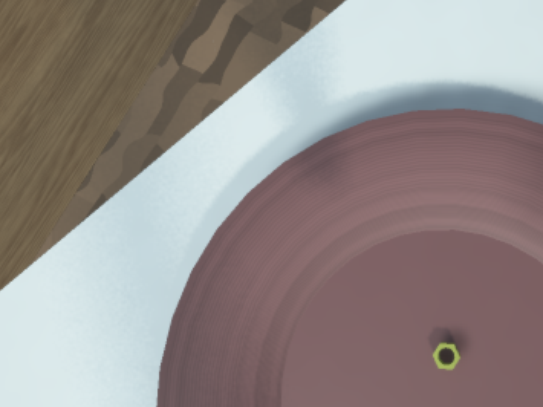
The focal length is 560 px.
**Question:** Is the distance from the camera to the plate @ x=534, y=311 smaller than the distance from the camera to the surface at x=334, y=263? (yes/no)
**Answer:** yes

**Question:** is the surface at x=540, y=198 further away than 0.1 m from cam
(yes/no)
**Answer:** yes

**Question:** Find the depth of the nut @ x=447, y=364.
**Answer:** 0.220 m

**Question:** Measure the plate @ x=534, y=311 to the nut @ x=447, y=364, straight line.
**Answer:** 0.041 m

